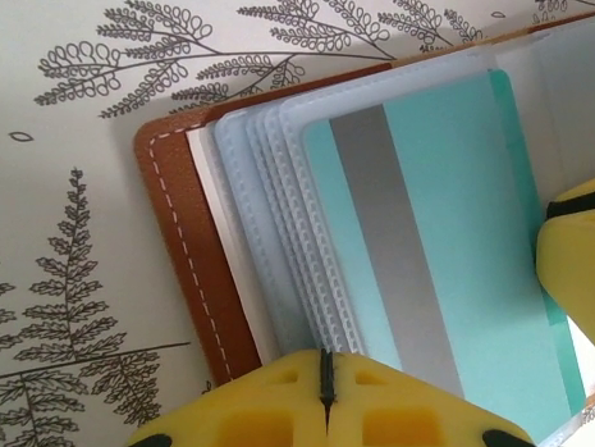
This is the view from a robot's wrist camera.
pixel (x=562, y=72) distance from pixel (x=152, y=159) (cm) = 10
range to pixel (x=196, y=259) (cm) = 9
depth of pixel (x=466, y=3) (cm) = 12
